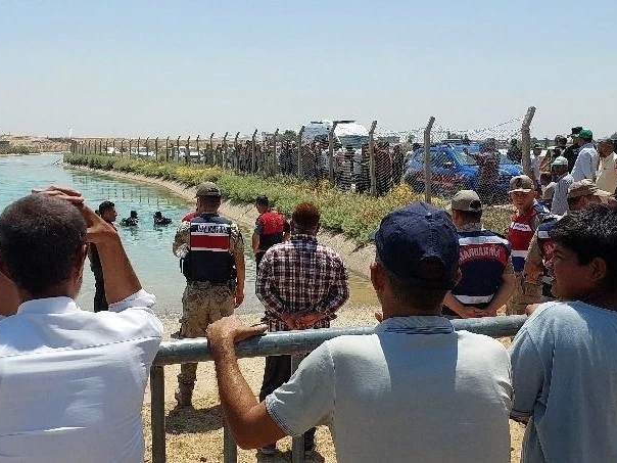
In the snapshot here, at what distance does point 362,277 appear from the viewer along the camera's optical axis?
13794 millimetres

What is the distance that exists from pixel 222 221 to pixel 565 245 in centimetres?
462

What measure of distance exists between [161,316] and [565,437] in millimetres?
9337

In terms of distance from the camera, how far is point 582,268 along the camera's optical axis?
2264 millimetres

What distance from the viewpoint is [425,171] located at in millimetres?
15565

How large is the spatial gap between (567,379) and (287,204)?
18.3 m

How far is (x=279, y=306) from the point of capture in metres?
5.26

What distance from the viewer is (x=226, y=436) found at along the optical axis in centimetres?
252

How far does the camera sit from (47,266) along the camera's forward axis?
1786 mm

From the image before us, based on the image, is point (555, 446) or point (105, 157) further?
point (105, 157)

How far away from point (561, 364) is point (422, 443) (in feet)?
1.77

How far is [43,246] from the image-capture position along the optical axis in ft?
5.84

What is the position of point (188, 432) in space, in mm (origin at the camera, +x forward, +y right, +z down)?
(5993, -995, 1668)

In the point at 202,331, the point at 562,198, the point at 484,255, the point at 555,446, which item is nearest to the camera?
the point at 555,446

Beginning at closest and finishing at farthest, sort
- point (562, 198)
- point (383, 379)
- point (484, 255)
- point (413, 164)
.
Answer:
point (383, 379), point (484, 255), point (562, 198), point (413, 164)

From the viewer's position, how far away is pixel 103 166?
5931 cm

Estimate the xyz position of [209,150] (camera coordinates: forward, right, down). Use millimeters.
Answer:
(42939, -5852, -4791)

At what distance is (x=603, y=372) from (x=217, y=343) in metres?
1.09

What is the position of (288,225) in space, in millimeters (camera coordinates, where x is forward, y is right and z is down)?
(9692, -267, -82)

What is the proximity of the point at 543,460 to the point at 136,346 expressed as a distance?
1226mm

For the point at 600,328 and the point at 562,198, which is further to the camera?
the point at 562,198

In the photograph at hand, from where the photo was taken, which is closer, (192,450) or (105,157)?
(192,450)

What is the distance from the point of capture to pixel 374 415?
176 cm
